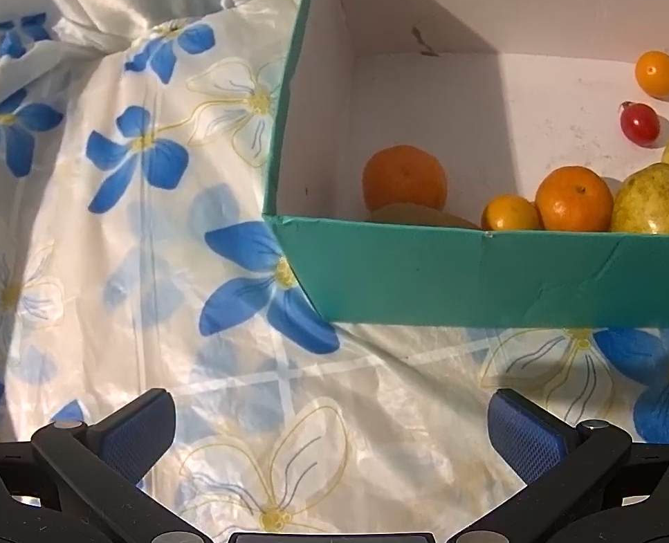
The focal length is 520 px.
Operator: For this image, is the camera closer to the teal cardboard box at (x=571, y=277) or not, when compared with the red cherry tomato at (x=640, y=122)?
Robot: yes
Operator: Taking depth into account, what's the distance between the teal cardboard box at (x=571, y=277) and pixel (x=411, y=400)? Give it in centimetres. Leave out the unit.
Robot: 10.3
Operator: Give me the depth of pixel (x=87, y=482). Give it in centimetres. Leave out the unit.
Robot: 7.2
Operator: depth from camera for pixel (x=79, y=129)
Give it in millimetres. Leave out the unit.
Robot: 377
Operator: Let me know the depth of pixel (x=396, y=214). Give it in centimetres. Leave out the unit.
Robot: 23.8
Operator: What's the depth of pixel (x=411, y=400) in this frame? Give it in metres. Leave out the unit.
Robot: 0.248
